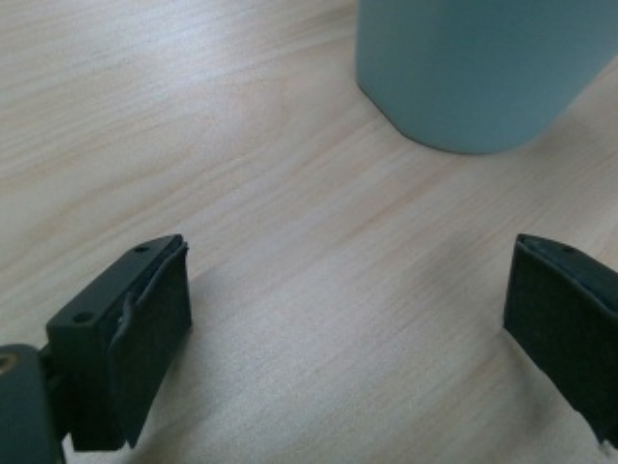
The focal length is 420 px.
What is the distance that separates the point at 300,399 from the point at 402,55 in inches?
3.77

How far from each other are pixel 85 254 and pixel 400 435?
9.1cm

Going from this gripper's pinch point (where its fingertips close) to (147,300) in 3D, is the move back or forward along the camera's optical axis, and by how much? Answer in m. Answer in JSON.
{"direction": "back", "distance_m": 0.043}

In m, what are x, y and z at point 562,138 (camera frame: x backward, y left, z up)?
(-0.143, -0.087, 0.032)

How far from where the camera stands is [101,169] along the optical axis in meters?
0.124

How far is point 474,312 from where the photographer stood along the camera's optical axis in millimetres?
110

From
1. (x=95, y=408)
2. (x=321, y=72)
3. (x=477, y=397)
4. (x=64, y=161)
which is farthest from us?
(x=321, y=72)

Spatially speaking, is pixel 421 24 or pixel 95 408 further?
pixel 421 24

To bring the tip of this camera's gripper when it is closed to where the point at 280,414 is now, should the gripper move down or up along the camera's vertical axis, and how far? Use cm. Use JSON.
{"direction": "down", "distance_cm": 3.4}

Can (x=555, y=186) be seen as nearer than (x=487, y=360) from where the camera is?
No

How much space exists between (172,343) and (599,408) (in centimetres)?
7.6

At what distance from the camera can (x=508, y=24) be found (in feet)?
0.308

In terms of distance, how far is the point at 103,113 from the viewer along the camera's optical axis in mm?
135

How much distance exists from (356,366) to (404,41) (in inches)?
3.43

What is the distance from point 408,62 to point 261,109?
49mm

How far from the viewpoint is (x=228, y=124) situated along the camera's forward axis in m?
0.136

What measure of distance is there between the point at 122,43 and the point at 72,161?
0.180ft

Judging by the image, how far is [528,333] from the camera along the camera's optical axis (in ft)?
0.281

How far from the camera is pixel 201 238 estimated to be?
115 mm

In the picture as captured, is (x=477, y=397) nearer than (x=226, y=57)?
Yes

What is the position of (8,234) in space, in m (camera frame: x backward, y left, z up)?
(-0.112, 0.081, -0.001)

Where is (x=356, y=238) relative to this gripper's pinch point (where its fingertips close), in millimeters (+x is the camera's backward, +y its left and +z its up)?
(-5, -4, 6)

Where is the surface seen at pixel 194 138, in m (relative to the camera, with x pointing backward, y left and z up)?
(-0.132, 0.036, 0.030)

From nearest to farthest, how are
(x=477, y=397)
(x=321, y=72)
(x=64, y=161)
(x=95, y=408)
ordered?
(x=95, y=408) < (x=477, y=397) < (x=64, y=161) < (x=321, y=72)

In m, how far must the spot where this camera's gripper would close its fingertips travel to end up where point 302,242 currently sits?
0.012

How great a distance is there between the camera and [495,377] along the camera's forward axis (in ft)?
0.335

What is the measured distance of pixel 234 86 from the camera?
0.145m
